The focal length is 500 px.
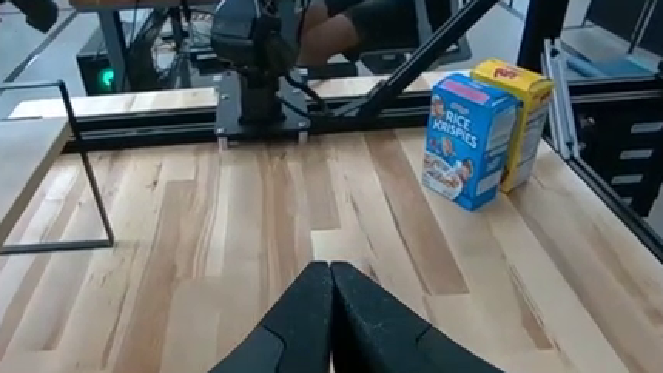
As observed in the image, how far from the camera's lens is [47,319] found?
41.9 centimetres

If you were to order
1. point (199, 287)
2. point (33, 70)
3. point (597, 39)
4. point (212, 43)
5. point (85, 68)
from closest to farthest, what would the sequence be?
point (199, 287) → point (212, 43) → point (85, 68) → point (33, 70) → point (597, 39)

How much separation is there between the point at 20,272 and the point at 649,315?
57.3 centimetres

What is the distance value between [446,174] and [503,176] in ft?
0.205

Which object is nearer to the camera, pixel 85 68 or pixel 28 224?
pixel 28 224

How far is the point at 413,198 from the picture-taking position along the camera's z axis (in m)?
0.572

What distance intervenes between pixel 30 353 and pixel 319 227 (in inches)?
11.48

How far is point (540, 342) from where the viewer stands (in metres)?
0.407

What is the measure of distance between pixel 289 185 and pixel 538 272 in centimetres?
28.1

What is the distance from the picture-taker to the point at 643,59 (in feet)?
10.313

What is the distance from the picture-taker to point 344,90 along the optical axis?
2.598 ft

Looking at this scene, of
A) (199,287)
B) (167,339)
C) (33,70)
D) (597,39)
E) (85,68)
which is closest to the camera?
(167,339)

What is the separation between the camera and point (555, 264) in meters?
0.483

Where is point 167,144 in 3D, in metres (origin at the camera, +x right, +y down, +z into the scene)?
(-0.227, -0.059, 0.675)

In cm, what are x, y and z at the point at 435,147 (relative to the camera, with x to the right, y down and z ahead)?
(11.2, -4.2, 55.6)

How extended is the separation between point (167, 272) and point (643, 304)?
16.73 inches

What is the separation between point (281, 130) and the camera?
661 mm

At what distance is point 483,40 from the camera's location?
8.472 feet

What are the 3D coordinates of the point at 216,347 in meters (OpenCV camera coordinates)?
(-0.094, 0.132, 0.398)

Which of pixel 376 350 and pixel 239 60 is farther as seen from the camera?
pixel 239 60

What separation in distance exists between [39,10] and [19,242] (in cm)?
29.7

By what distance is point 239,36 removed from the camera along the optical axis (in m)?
0.589

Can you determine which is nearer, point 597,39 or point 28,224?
point 28,224
